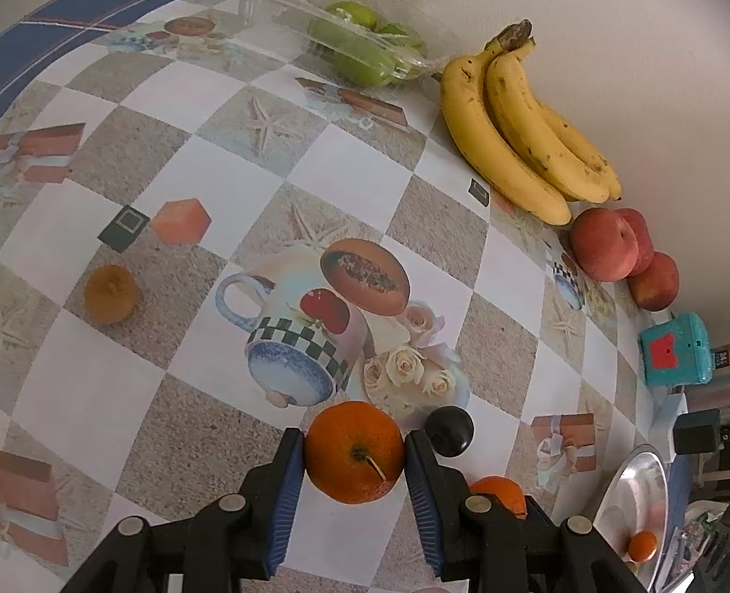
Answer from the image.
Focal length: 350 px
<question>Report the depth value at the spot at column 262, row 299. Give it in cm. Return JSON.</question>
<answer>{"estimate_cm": 16.3}</answer>
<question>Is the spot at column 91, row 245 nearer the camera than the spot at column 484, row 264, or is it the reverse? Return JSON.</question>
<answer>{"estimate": "spot at column 91, row 245"}</answer>
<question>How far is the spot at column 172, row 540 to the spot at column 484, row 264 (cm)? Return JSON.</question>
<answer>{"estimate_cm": 22.8}</answer>
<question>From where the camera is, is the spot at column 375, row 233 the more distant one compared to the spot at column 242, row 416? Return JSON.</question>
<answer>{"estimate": true}</answer>
